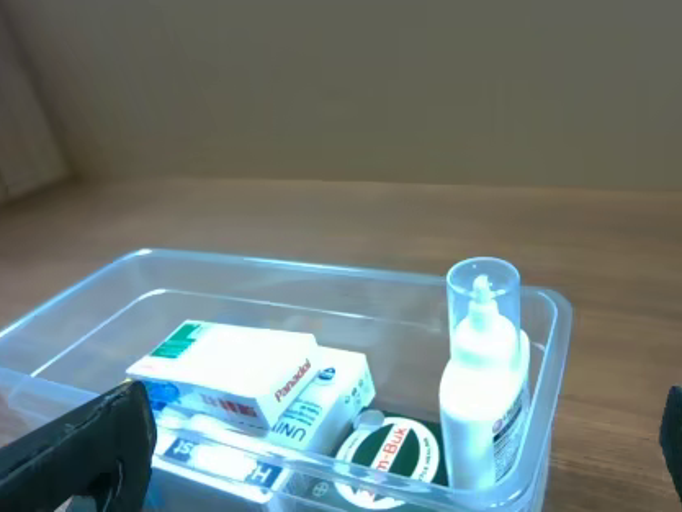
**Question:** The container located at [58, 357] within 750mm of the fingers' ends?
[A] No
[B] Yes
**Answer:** B

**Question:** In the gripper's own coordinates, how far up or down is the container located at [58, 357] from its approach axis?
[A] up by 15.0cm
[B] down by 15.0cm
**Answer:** B

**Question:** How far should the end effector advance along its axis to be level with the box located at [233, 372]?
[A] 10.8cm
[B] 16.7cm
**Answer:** B

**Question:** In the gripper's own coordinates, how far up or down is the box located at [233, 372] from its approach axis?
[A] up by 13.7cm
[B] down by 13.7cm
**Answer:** B

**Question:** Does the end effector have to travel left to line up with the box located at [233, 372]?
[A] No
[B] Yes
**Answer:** B

